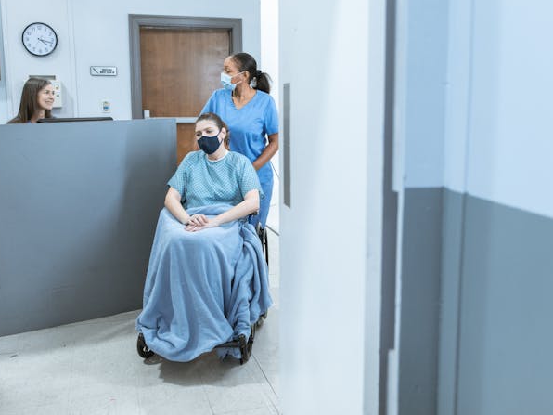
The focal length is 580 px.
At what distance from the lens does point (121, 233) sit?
276 centimetres

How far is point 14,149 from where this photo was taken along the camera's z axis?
2489 millimetres

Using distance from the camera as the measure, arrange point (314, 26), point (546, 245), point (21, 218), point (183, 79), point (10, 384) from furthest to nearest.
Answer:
point (183, 79) → point (21, 218) → point (10, 384) → point (314, 26) → point (546, 245)

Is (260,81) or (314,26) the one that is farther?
(260,81)

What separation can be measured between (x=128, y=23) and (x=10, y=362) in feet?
11.0

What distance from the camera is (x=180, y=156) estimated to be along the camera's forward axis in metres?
5.16

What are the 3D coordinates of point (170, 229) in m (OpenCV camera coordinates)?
(-0.41, 0.09, 2.25)

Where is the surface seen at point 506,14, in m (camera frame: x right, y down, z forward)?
(0.26, -0.22, 0.67)

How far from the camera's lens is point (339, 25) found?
102 cm

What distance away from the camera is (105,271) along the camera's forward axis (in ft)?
8.99

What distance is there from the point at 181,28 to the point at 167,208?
3073mm

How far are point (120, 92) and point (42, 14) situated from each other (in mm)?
837

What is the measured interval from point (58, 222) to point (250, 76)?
115 cm

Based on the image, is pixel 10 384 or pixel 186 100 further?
pixel 186 100

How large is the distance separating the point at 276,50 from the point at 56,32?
182 cm

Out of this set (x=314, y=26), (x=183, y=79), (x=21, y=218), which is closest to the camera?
(x=314, y=26)

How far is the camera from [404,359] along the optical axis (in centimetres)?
80

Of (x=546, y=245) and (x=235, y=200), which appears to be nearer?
(x=546, y=245)

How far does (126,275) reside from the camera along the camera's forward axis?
2800mm

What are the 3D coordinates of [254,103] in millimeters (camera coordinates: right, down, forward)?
(-108, -516, 2888)

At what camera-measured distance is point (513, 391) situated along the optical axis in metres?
0.70

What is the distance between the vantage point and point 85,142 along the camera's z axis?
2.64 meters

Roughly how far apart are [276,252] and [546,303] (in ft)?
11.2
